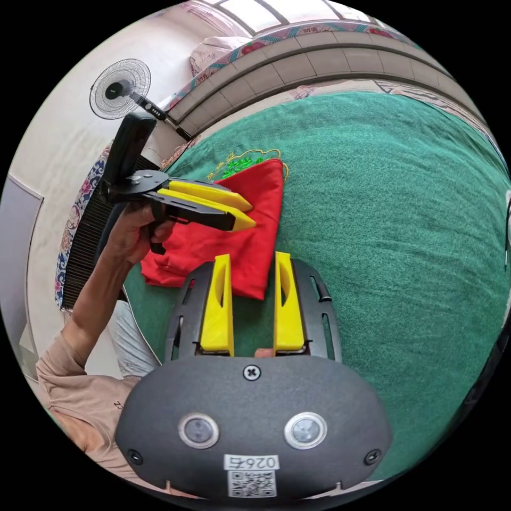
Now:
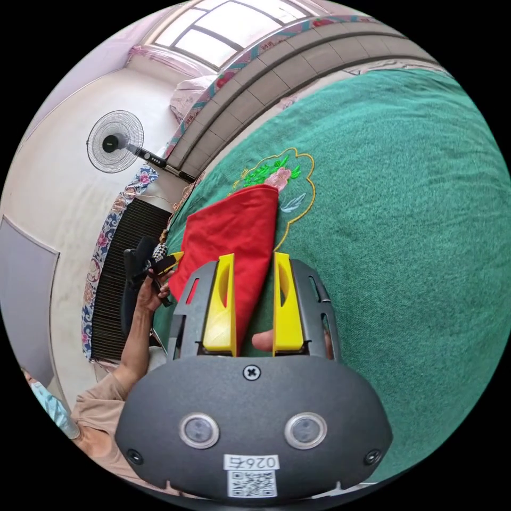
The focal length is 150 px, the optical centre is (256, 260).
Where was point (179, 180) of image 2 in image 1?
[176, 135]
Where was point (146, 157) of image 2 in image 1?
[147, 108]
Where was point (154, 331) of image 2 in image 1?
[123, 287]
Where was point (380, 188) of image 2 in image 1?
[327, 229]
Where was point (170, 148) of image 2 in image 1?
[175, 101]
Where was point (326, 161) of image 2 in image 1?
[297, 179]
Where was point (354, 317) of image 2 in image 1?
[262, 324]
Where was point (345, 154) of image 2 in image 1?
[316, 179]
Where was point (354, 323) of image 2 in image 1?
[261, 328]
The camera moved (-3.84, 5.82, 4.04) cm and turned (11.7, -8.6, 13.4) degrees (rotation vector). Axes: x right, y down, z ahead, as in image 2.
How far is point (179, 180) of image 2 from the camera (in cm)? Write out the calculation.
Match in image 1: (176, 135)
Lens distortion: too large to triangulate
Depth ~ 154.6 cm
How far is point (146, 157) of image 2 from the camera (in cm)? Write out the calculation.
Match in image 1: (147, 108)
Lens distortion: too large to triangulate
Depth ~ 89.7 cm
